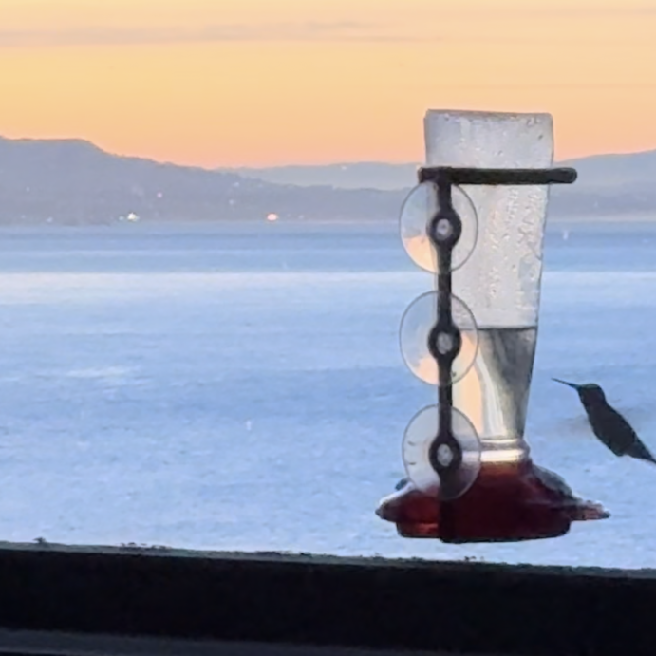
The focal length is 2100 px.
The camera depth at the hummingbird feeder at (478, 334) is 115.2 centimeters.
The distance from the suction cup at (422, 445) to the feeder base at (493, 507) is 5.1 centimeters.
The spot at (439, 199) and the hummingbird feeder at (478, 334) sit about 8.0 centimeters from each other.
